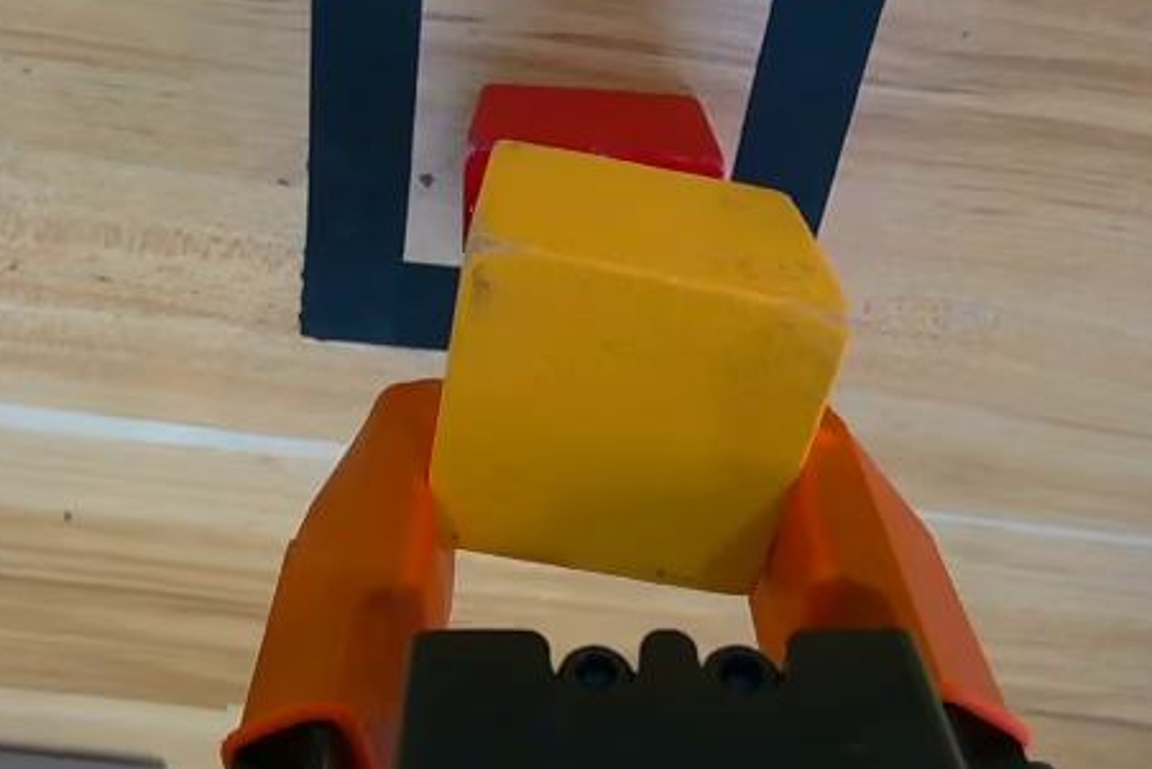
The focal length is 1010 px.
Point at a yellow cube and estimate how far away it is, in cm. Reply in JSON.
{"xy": [647, 328], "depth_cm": 10.9}
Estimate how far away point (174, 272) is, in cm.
20.6
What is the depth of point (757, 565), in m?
0.124
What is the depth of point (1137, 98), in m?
0.186
